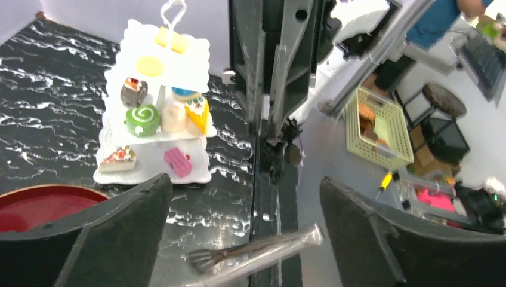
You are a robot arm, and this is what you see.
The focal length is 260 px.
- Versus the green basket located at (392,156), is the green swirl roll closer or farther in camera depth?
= closer
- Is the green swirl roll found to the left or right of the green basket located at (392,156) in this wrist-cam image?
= left
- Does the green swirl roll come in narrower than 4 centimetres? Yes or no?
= no
